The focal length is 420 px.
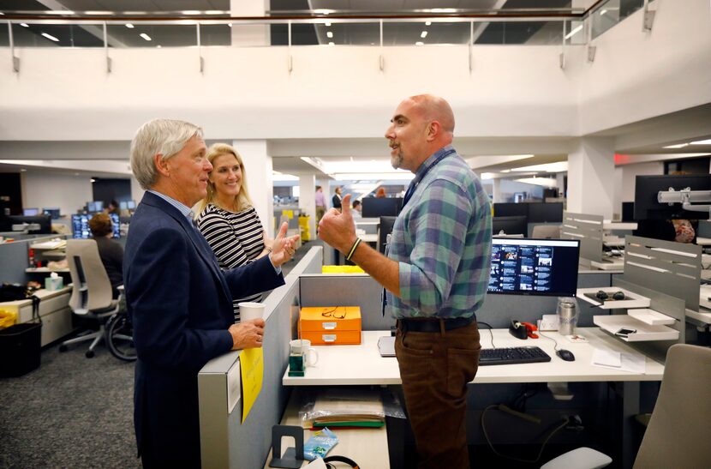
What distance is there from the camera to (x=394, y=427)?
1658 mm

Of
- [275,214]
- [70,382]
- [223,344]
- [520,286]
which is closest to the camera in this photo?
[223,344]

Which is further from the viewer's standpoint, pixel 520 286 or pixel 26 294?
pixel 26 294

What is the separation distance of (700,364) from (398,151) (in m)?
0.93

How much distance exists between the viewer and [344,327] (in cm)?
191

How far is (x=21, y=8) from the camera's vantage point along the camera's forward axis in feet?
21.2

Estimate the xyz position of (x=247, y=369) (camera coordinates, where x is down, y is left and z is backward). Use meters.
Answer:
(0.33, 0.26, -1.02)

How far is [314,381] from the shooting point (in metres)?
1.56

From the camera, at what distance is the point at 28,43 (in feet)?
14.6

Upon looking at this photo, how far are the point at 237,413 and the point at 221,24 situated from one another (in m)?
4.60

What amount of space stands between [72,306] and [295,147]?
2890 millimetres

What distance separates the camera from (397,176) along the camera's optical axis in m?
14.0

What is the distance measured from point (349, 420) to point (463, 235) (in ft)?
2.78

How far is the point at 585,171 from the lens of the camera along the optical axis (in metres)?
4.89

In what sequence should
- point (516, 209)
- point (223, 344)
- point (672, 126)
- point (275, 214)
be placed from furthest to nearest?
point (275, 214) > point (516, 209) > point (672, 126) > point (223, 344)

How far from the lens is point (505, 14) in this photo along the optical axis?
14.6ft

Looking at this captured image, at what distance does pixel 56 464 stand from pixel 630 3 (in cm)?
533

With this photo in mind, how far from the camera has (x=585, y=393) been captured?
89.9 inches

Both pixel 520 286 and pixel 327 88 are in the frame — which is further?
pixel 327 88

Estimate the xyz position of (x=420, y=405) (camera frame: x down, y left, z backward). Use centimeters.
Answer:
(50, -19, -121)

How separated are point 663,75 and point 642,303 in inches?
94.7

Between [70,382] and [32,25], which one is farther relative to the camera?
[32,25]

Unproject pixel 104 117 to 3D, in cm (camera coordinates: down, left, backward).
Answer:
(-129, 275, -457)
